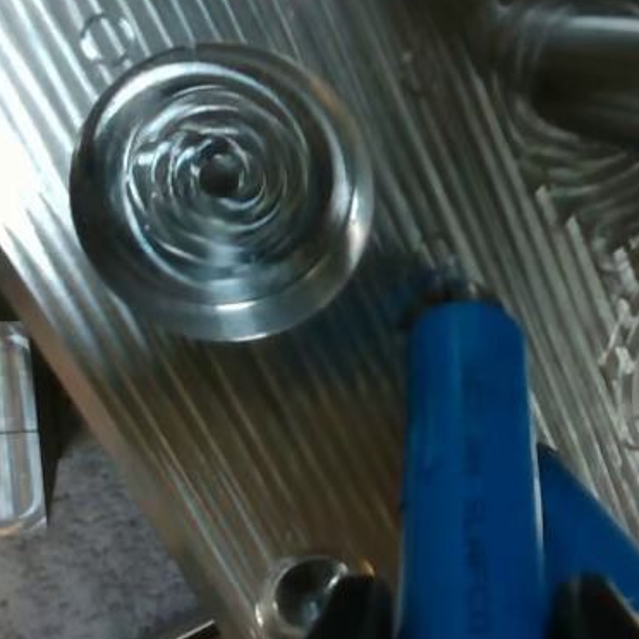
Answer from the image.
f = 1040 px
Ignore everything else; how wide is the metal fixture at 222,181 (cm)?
around 4.1cm
